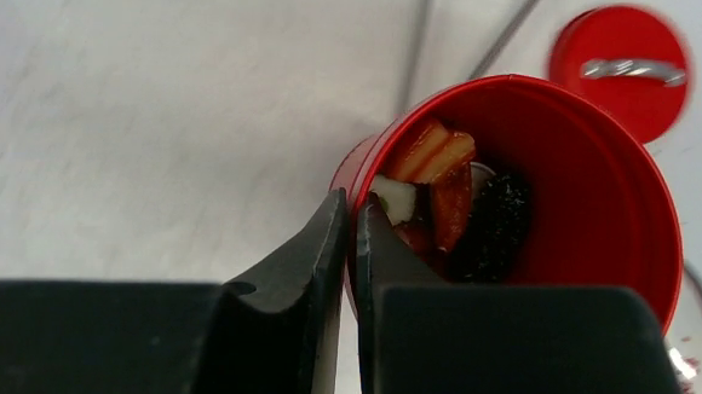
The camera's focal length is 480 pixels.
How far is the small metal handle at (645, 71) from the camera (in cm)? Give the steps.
Physical size ≈ 7.7 cm
Endpoints: (582, 65), (685, 75)
Size in the image = √((685 - 582)² + (75 - 65)²) = 103 px
Distance = focal length · physical size / size in the image = 480 · 7.7 / 103 = 35.9 cm
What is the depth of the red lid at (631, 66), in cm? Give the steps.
Physical size ≈ 10.2 cm
Endpoints: (570, 23), (684, 103)
Size in the image = √((684 - 570)² + (103 - 23)²) = 139 px
Distance = focal length · physical size / size in the image = 480 · 10.2 / 139 = 35.2 cm
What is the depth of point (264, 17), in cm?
33.3
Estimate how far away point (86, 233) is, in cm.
32.0
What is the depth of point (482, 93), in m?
0.177
